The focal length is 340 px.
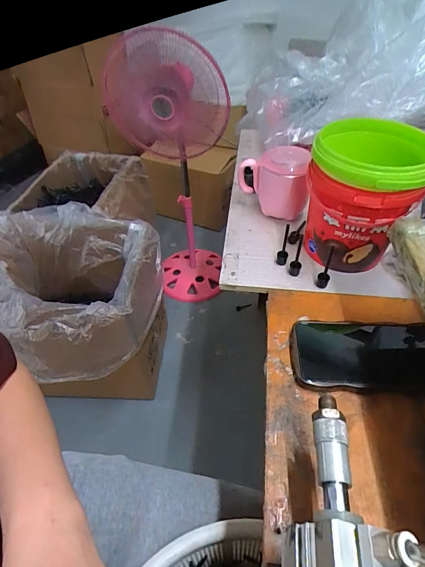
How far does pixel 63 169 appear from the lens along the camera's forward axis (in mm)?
1364

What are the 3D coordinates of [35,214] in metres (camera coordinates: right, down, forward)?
(-0.510, -0.200, 0.995)

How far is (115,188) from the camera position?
3.836 ft

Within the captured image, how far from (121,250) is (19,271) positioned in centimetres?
29.6

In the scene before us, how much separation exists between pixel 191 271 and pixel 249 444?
0.707m

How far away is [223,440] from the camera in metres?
1.032

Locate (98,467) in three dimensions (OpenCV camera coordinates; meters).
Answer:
(-0.148, 0.239, 0.448)

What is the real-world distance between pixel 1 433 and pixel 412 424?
360mm

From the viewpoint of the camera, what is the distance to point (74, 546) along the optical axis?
0.218 metres

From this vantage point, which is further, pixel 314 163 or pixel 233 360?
pixel 233 360

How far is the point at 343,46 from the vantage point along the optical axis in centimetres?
66.5

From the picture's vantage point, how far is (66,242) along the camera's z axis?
959 mm

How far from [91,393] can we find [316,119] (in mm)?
989

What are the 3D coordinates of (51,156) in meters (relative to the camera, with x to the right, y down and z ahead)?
(-0.851, -0.669, 1.824)

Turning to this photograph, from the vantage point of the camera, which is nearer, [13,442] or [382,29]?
[13,442]

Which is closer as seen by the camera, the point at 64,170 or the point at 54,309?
the point at 54,309

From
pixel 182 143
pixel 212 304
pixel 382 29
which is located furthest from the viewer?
pixel 212 304

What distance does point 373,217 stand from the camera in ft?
1.262

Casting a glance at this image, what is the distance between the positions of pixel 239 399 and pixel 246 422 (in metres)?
0.075

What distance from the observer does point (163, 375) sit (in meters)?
1.195

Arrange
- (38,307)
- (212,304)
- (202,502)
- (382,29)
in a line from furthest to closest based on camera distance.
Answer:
(212,304) > (38,307) > (382,29) > (202,502)

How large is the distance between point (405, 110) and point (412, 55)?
0.195ft

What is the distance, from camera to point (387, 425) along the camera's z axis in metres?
0.317
